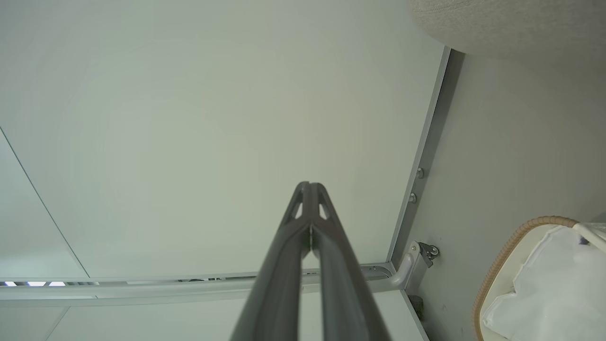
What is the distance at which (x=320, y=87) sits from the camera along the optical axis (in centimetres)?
60.7

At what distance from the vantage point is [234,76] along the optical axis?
578mm

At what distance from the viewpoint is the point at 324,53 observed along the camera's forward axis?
0.570m

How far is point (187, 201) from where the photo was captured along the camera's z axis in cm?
71.6

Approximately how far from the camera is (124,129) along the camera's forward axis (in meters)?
0.596

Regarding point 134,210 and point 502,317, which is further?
point 134,210

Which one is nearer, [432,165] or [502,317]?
[502,317]

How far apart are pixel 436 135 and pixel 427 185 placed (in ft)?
0.564

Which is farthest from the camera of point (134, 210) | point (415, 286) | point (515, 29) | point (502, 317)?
point (415, 286)

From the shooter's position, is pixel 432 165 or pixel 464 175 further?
pixel 432 165

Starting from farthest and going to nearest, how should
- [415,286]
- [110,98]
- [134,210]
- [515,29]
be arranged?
[415,286]
[134,210]
[110,98]
[515,29]

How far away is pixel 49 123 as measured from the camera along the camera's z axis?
566 mm

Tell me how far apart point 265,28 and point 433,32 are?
38.5 cm

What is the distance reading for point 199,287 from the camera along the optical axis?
784mm

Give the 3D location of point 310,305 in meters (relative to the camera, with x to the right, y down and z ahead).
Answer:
(0.028, 0.449, 0.759)

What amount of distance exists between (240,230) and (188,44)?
570 millimetres

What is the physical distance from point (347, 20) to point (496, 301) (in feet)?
2.116

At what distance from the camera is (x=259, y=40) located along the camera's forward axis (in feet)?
1.796

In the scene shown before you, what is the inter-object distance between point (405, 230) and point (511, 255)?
593 millimetres

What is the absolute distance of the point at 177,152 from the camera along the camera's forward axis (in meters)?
0.644

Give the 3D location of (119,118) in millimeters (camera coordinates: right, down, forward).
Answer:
(-471, -131, 581)

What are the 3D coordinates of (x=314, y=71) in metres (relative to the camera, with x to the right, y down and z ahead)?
(0.030, -0.249, 0.588)

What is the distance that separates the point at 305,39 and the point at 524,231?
22.12 inches
